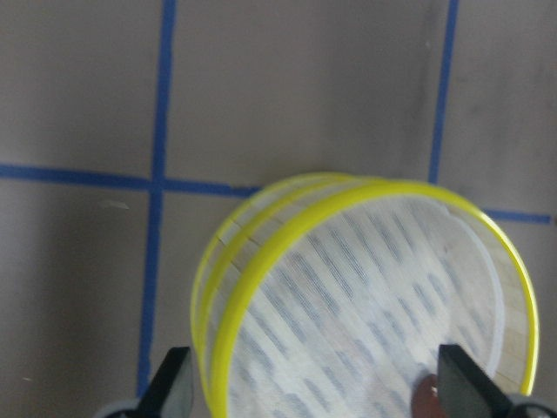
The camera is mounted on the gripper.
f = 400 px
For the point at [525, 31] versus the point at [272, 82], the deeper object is the point at [525, 31].
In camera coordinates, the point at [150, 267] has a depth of 12 in.
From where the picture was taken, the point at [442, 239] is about 11 in away.
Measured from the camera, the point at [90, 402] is 12 in away.
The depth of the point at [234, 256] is 10 in.
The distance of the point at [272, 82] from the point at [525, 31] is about 10 in.
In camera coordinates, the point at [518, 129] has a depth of 16 in.
